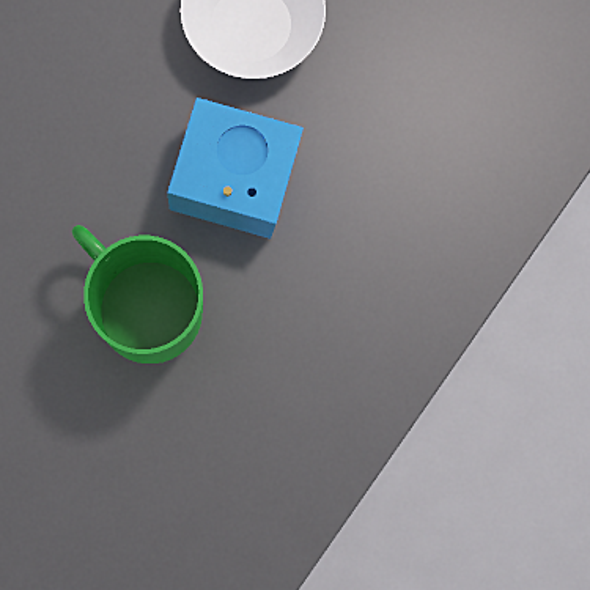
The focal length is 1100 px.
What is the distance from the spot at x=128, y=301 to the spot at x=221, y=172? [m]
0.131

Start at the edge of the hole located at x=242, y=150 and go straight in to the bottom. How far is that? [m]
0.005

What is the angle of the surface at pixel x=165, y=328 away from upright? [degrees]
90

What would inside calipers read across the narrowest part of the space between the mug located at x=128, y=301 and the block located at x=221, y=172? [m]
0.042

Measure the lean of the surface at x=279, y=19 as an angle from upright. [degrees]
90

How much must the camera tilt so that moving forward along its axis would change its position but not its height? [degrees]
81

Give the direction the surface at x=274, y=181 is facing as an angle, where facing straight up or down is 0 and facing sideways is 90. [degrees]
0

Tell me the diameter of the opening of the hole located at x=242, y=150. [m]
0.039

